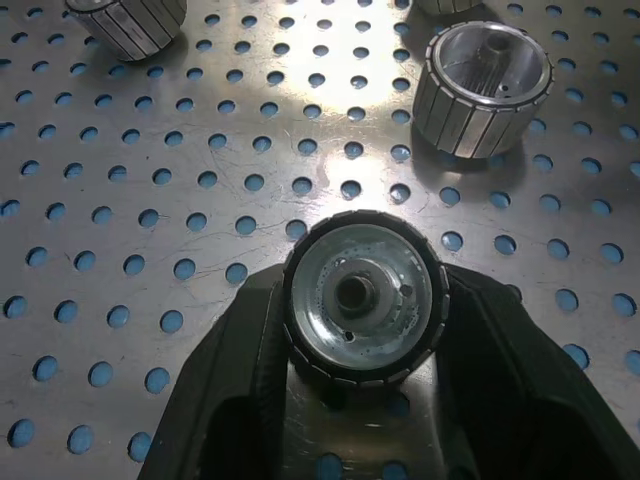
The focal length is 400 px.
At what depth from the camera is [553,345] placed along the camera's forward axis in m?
0.072

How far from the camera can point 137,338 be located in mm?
100

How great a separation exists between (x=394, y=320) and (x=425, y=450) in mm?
30

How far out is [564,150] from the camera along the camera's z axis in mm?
124

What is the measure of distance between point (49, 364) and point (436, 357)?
0.097 metres

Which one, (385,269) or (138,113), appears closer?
(385,269)

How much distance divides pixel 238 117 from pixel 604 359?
127 millimetres

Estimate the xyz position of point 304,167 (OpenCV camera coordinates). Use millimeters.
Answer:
(-5, -23, 123)

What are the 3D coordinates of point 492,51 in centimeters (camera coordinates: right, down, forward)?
(5.1, -5.6, 11.5)

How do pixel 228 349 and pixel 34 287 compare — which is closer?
pixel 228 349

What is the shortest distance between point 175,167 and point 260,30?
68 mm

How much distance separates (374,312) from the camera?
93 millimetres

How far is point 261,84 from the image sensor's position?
0.139 m

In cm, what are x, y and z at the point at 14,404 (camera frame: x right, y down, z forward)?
(-7.5, 4.0, 9.4)

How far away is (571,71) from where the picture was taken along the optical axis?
0.138 meters

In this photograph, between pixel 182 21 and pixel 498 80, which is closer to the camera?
pixel 498 80

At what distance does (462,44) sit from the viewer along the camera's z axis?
4.55 inches

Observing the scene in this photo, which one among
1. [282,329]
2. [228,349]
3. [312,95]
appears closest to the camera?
[228,349]

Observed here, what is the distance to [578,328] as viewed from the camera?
9.9 cm

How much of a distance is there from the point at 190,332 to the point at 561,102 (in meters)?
0.139

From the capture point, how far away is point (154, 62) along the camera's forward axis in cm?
14.4

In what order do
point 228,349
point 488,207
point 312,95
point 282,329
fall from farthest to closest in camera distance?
1. point 312,95
2. point 488,207
3. point 282,329
4. point 228,349

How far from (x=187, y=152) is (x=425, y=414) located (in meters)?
0.103
